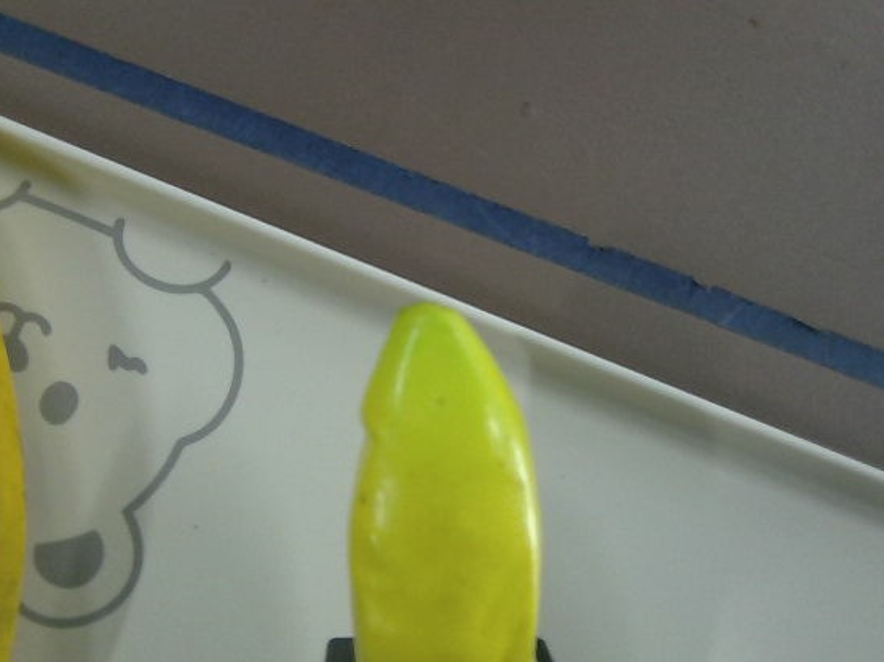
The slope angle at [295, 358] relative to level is 0 degrees.
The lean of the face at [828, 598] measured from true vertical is 89 degrees.
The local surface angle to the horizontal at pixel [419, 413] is 21 degrees.
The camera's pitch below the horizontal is 81 degrees.
